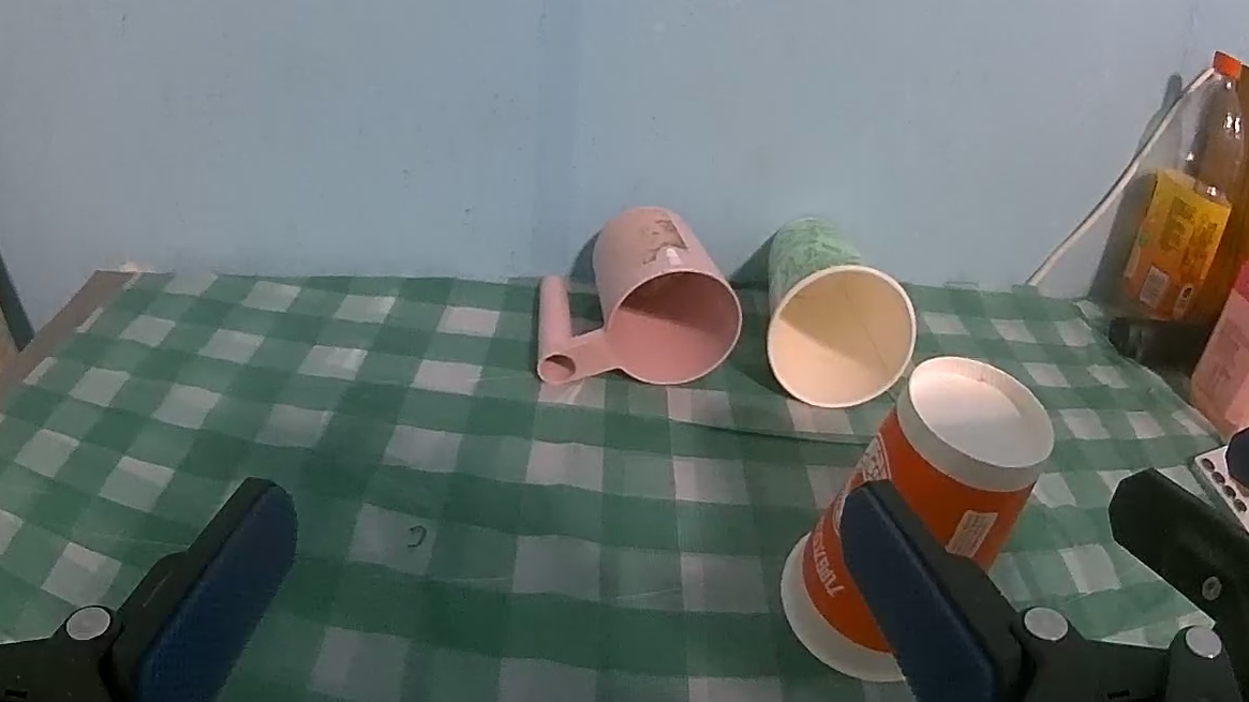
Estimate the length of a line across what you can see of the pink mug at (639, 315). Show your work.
Real size ≈ 10.3 cm
Endpoints: (639, 208), (639, 379)
Size in pixels = 379 - 208 = 171 px
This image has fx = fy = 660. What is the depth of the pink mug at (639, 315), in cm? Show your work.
Distance from the camera = focal length * real size / size in pixels = 660 * 10.3 / 171 = 39.8 cm
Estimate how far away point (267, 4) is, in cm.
35.3
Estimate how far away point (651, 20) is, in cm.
37.3
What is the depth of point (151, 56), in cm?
36.1
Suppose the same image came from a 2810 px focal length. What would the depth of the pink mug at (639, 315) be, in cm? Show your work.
Distance from the camera = focal length * real size / size in pixels = 2810 * 10.3 / 171 = 169.3 cm
